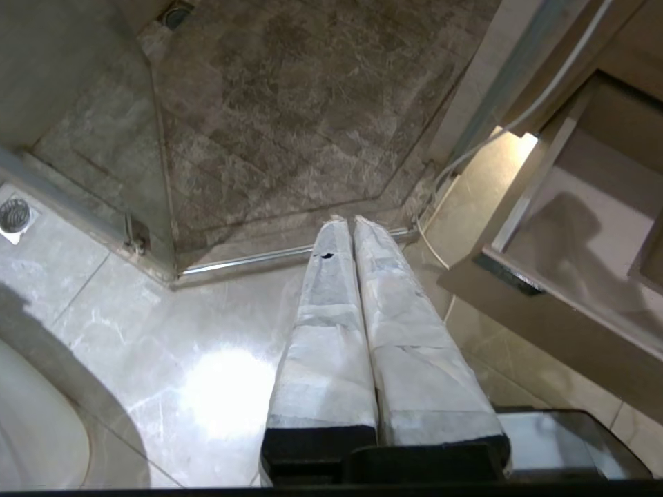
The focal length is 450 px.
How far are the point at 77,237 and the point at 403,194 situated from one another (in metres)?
0.532

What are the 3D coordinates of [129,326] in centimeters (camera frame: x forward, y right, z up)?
(66.6, -30.7, -11.8)

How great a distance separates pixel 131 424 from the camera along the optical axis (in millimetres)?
627

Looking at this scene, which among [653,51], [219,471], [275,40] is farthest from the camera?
[275,40]

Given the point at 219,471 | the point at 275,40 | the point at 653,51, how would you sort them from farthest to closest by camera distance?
the point at 275,40, the point at 219,471, the point at 653,51

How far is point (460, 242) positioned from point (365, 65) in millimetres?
353

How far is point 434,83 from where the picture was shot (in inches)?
31.20

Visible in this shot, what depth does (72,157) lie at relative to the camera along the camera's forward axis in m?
0.729

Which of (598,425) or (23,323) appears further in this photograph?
(23,323)

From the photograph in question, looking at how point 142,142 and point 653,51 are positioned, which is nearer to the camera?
point 653,51

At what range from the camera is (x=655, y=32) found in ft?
1.332

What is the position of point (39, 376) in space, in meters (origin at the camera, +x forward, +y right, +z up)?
(0.631, -0.425, -0.186)

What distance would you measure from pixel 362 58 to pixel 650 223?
20.22 inches

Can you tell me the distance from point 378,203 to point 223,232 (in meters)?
0.251

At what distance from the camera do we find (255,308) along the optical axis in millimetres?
680

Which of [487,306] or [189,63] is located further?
[189,63]

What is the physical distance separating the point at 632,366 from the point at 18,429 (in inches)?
25.45

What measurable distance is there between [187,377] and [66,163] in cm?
40.8

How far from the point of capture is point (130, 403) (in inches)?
25.02

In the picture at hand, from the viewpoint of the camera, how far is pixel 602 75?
490 millimetres

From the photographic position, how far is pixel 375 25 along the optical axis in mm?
825

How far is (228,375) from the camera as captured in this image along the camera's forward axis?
0.651m

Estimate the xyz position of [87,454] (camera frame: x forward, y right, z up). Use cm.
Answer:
(60.7, -34.1, -28.8)
